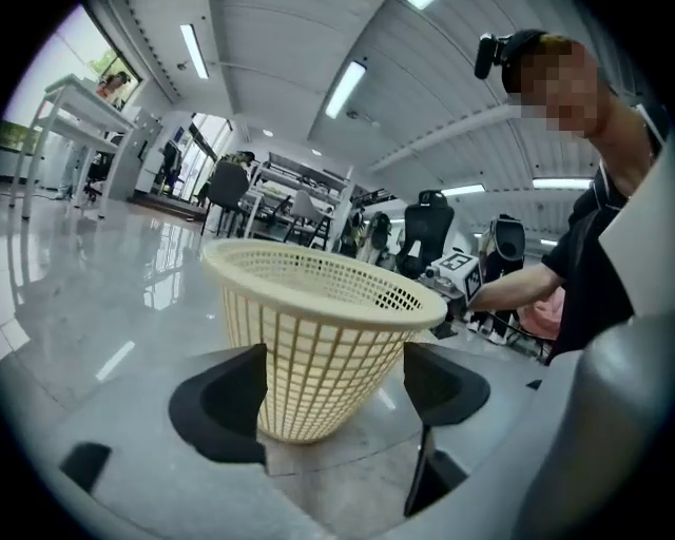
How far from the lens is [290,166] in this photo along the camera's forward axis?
3146 millimetres

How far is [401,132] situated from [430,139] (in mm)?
590

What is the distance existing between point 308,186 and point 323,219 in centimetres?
190.8

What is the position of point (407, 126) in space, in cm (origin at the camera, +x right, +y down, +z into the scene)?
(125.6, -253.2, 214.2)

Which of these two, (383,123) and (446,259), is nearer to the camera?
(446,259)

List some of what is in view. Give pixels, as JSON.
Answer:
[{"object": "tapered basket", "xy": [315, 339]}]

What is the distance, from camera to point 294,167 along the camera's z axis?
315.8 cm

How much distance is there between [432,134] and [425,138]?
6.84 inches

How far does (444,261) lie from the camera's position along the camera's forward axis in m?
0.284

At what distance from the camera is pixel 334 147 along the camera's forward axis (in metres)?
3.500

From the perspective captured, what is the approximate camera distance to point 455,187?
322.1 centimetres

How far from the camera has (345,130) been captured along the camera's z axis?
2789 millimetres

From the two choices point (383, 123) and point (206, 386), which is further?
point (383, 123)

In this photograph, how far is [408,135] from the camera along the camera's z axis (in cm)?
235.7

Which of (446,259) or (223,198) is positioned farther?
(223,198)

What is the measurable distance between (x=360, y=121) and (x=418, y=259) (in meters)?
2.979

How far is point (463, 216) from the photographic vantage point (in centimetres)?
432.2

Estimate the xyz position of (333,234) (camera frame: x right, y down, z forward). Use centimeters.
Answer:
(-7.8, -80.1, 377.6)
